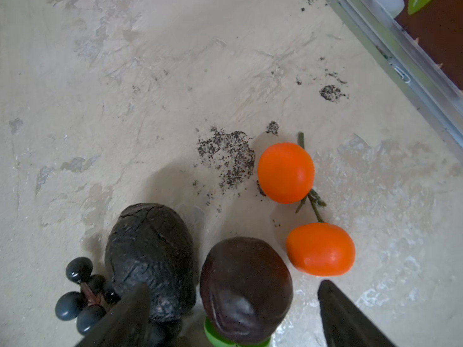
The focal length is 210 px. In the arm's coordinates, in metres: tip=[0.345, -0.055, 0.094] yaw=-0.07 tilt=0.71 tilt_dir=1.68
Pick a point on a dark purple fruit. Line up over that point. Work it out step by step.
Dark purple fruit: pixel (244, 286)
Spot straight below the gripper: (240, 280)
Error right in the image ≈ 0.002 m
Error up in the image ≈ -0.003 m
Image right, in the arm's axes = (cos(yaw), sin(yaw)) = (cos(-0.07), sin(-0.07)) = (0.998, -0.070)
Image up, in the arm's axes = (-sin(yaw), cos(yaw)) = (0.070, 0.998)
Move = error right × image right + error up × image up = 0.002 × (0.998, -0.070) + (-0.003) × (0.070, 0.998) = (0.002, -0.003) m
New position = tip + move = (0.345, -0.055) + (0.002, -0.003) = (0.347, -0.058) m
Length of the move = √(0.002² + (-0.003)²) = 0.004 m
Lined up to begin with (within 0.02 m)? 0.004 < 0.02, so yes
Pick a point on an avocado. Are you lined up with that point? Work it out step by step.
Avocado: pixel (153, 247)
Spot straight below the gripper: (240, 280)
Error right in the image ≈ -0.055 m
Error up in the image ≈ 0.015 m
Image right, in the arm's axes = (cos(yaw), sin(yaw)) = (cos(-0.07), sin(-0.07)) = (0.998, -0.070)
Image up, in the arm's axes = (-sin(yaw), cos(yaw)) = (0.070, 0.998)
Move = error right × image right + error up × image up = -0.055 × (0.998, -0.070) + 0.015 × (0.070, 0.998) = (-0.054, 0.019) m
New position = tip + move = (0.345, -0.055) + (-0.054, 0.019) = (0.291, -0.036) m
Length of the move = √((-0.054)² + 0.019²) = 0.057 m
Lined up (within 0.02 m)? 0.057 ≥ 0.02, so no
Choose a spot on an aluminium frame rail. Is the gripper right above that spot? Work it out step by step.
Aluminium frame rail: pixel (423, 72)
Spot straight below the gripper: (240, 280)
Error right in the image ≈ 0.168 m
Error up in the image ≈ 0.164 m
Image right, in the arm's axes = (cos(yaw), sin(yaw)) = (cos(-0.07), sin(-0.07)) = (0.998, -0.070)
Image up, in the arm's axes = (-sin(yaw), cos(yaw)) = (0.070, 0.998)
Move = error right × image right + error up × image up = 0.168 × (0.998, -0.070) + 0.164 × (0.070, 0.998) = (0.179, 0.152) m
New position = tip + move = (0.345, -0.055) + (0.179, 0.152) = (0.524, 0.097) m
Length of the move = √(0.179² + 0.152²) = 0.235 m
Lined up (within 0.02 m)? 0.235 ≥ 0.02, so no
